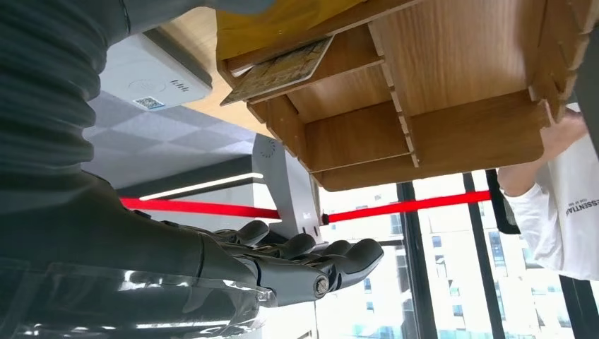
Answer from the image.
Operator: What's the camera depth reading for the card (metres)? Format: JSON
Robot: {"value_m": 0.16}
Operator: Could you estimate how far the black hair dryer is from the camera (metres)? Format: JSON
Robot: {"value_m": null}
